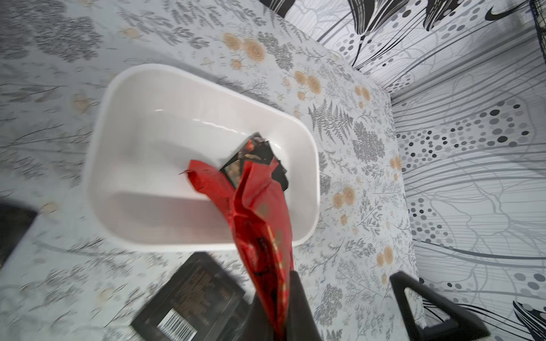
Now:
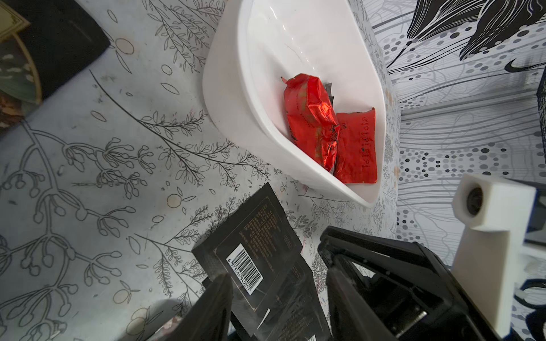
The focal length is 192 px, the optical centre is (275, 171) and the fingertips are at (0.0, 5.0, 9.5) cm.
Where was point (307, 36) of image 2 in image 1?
[204, 111]
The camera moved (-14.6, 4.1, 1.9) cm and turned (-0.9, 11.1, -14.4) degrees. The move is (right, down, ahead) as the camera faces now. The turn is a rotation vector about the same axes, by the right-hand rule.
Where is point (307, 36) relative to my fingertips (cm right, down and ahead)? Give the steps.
Same point in image 1: (204, 111)
Lens distortion: small
With the camera's turn undone = (204, 111) rotated by (0.9, -11.1, 14.4) degrees = (178, 80)
Disparity in x = 178 - 307 = -129 px
Pixels from centre = 178 - 275 = -97 px
Depth = (focal length * move right - pixels from centre * move ahead) / disparity = (192 * (-14.6) - (-97) * 1.9) / (-129) = (-2803.2 - (-184.3)) / (-129) = -2618.9 / (-129) = 20.3 cm
Right of the camera ≈ 3.3 cm
Down from the camera ≈ -13.4 cm
Offset = (right, down, depth) - fingertips = (3.3, -13.4, 20.3) - (0.0, 5.0, 9.5) = (3.3, -18.4, 10.8) cm
Is that point where the fingertips would close? no
